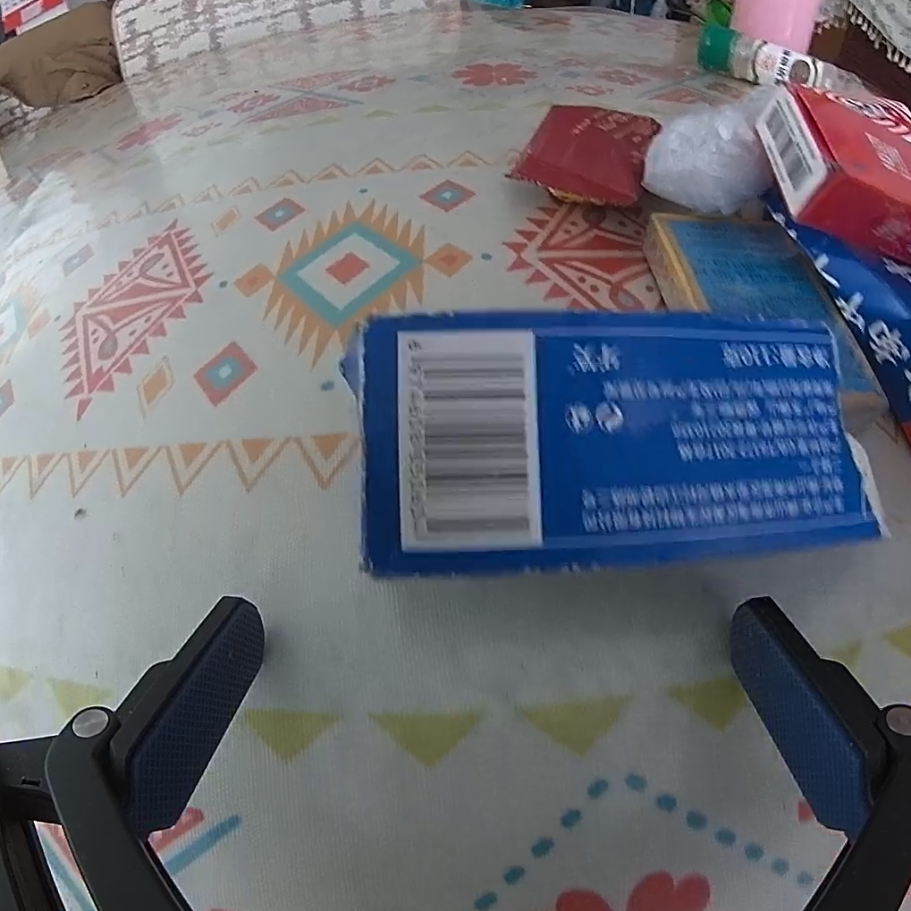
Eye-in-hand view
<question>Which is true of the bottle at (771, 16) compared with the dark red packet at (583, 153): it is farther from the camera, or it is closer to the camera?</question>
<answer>farther</answer>
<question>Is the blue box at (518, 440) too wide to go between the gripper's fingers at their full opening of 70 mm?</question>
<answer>no</answer>
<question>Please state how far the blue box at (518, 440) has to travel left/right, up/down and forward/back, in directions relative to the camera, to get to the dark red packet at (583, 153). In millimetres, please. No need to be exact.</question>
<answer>27 mm to the right / 103 mm up / 80 mm forward</answer>
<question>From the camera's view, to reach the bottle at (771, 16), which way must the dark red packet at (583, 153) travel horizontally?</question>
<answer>right</answer>
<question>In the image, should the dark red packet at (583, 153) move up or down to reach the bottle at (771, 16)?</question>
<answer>up</answer>
